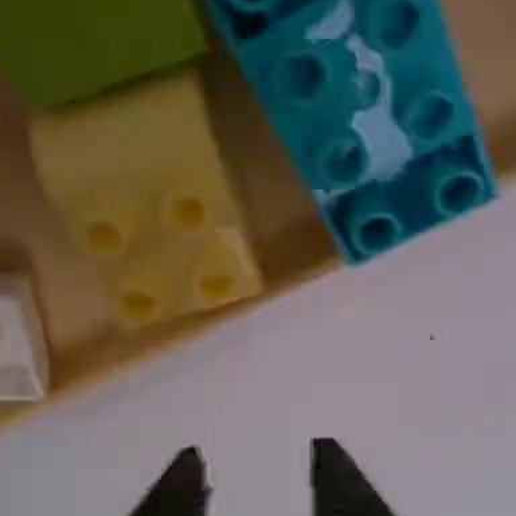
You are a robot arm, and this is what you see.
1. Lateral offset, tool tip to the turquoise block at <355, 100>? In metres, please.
Right: 0.016 metres.
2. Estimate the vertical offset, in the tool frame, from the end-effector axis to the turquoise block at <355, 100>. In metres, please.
Up: 0.061 metres.
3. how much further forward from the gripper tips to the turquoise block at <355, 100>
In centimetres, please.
~2.2 centimetres.
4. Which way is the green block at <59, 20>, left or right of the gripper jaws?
Left.
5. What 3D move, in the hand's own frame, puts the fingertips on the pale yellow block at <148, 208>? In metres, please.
Left: 0.021 metres, up: 0.041 metres, forward: 0.024 metres.
